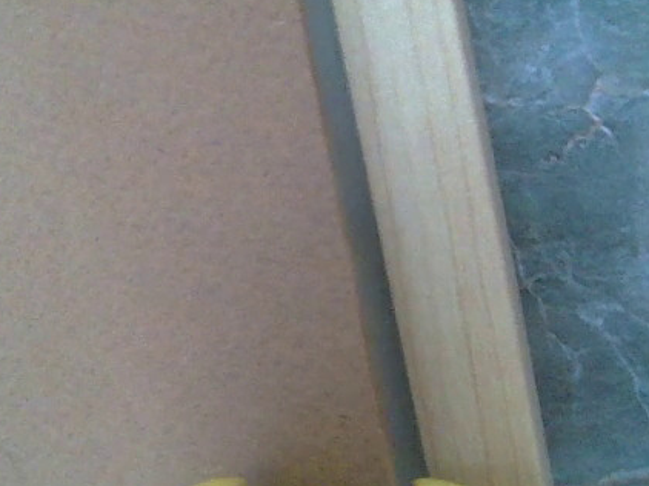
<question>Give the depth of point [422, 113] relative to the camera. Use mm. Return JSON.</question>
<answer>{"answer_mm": 101}</answer>
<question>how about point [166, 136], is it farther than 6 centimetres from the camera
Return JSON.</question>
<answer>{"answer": true}</answer>
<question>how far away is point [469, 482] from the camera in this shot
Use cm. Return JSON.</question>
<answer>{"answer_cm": 10.2}</answer>
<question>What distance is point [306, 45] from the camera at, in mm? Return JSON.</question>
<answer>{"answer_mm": 101}</answer>
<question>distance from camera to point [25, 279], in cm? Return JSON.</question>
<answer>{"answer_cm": 12.0}</answer>
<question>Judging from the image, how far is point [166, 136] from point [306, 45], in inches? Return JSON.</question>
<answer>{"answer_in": 1.1}</answer>
